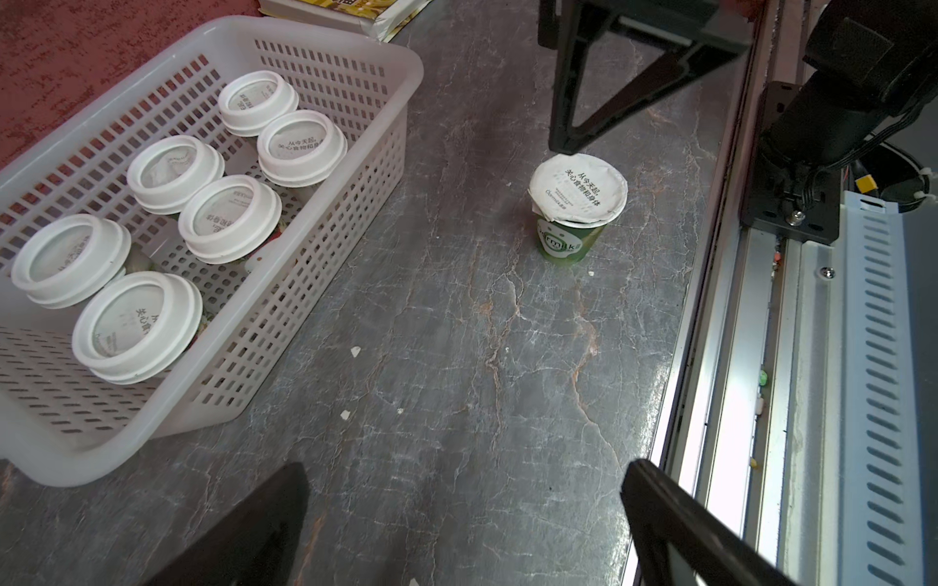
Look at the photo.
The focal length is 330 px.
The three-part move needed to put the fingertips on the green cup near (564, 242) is 7.9 cm to the right, 0.0 cm up and 19.0 cm forward.
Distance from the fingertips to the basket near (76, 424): 23.6 cm.
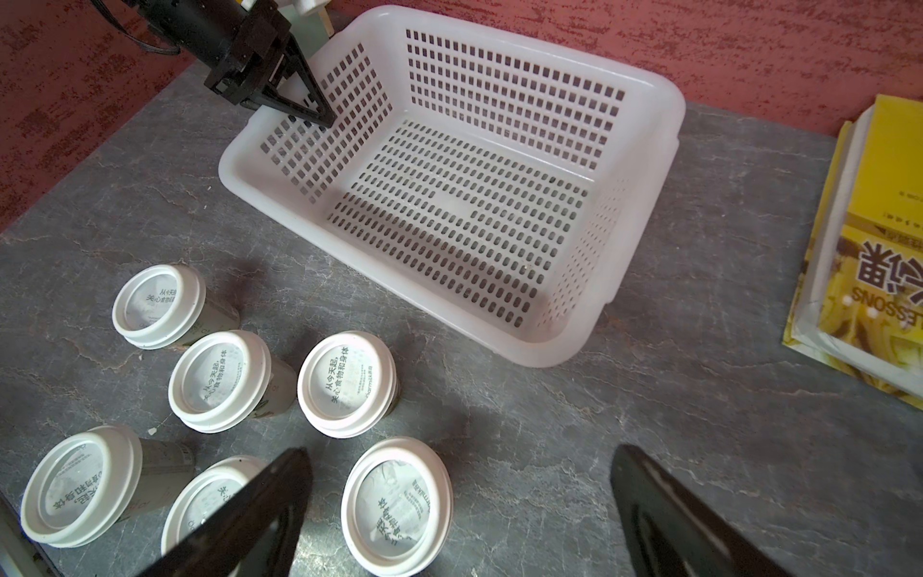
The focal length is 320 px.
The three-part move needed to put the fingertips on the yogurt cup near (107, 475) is 24.4 cm to the left, 12.4 cm down and 8.0 cm forward.
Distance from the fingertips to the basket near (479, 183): 32.5 cm.
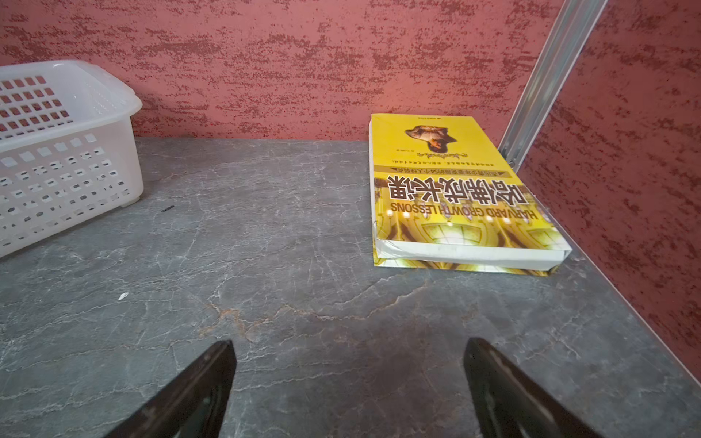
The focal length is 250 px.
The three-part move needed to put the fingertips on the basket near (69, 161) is 25.3 cm to the left, 2.9 cm up and 15.3 cm forward.
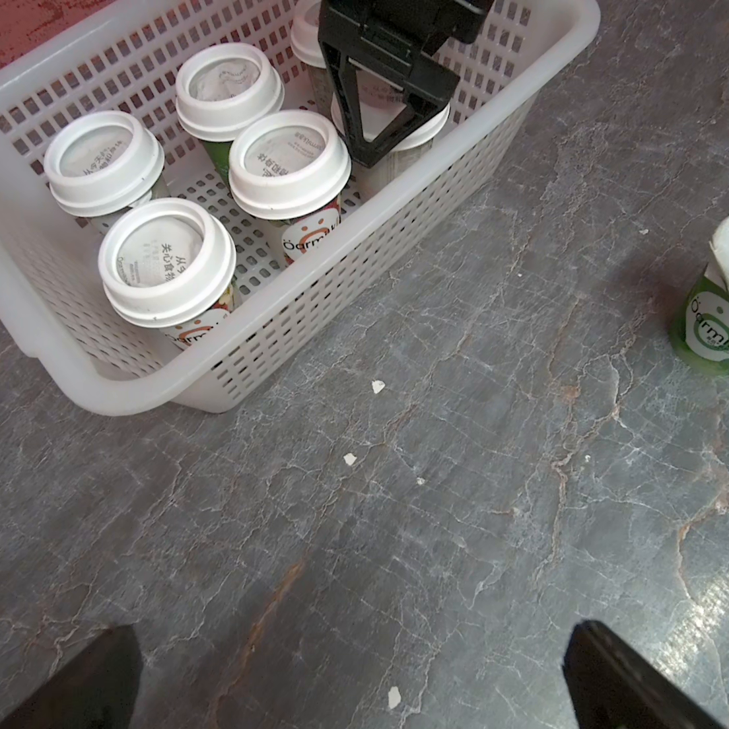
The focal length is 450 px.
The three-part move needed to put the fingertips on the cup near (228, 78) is 8.6 cm to the left, 13.0 cm up and 30.0 cm forward.
